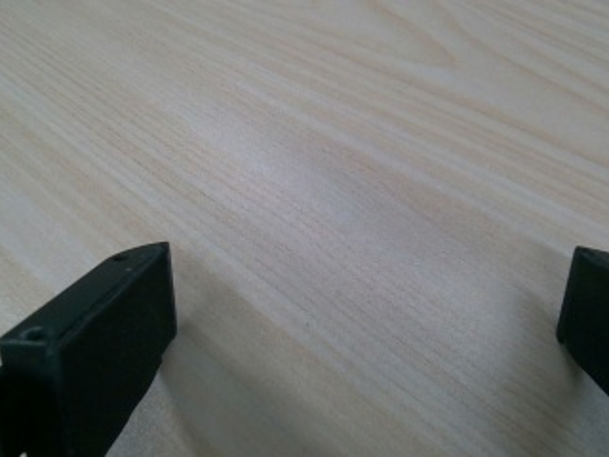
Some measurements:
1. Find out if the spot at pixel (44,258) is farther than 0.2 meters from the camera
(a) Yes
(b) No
b
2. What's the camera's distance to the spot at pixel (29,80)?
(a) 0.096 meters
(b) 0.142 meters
b
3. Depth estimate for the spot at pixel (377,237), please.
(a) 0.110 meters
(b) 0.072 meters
a
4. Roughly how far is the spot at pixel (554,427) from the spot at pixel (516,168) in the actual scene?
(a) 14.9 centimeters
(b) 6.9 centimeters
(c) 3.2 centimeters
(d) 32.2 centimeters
b
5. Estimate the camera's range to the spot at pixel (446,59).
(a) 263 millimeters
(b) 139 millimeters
b
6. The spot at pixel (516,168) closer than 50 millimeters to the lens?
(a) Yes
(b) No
b
